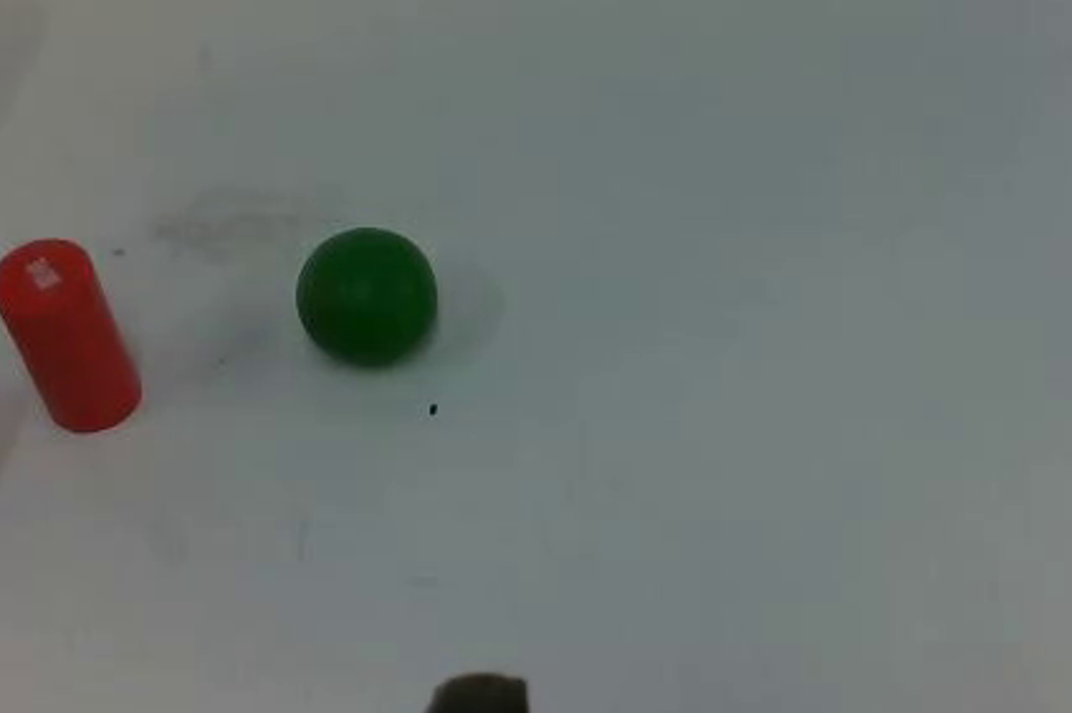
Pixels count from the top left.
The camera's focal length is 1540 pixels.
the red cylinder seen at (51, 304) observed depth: 44 centimeters.
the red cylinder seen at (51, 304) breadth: 3 centimeters.
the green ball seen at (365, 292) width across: 4 centimeters.
